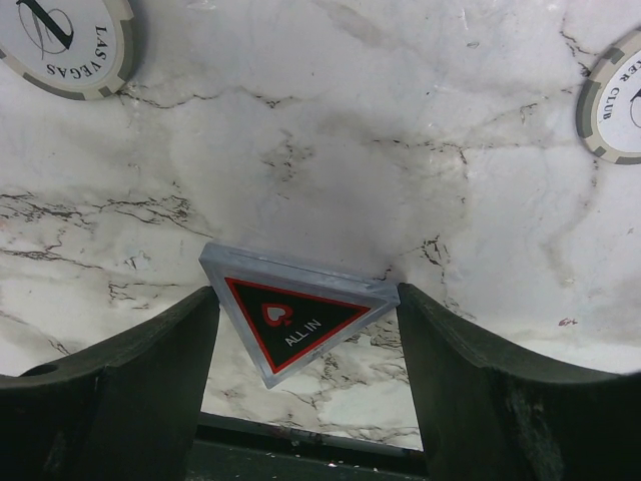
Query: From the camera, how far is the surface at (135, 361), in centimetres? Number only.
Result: 8.4
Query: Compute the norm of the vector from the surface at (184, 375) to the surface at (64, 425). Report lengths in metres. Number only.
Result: 0.052
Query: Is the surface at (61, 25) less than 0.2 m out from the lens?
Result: Yep
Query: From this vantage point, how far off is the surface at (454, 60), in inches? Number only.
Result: 4.2
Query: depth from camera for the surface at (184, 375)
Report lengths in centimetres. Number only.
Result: 11.2
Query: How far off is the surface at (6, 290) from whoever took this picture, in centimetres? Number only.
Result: 15.2
